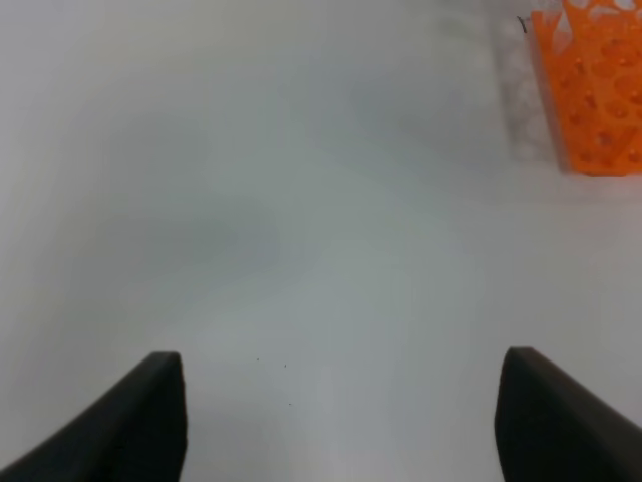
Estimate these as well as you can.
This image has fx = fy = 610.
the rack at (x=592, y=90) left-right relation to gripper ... right
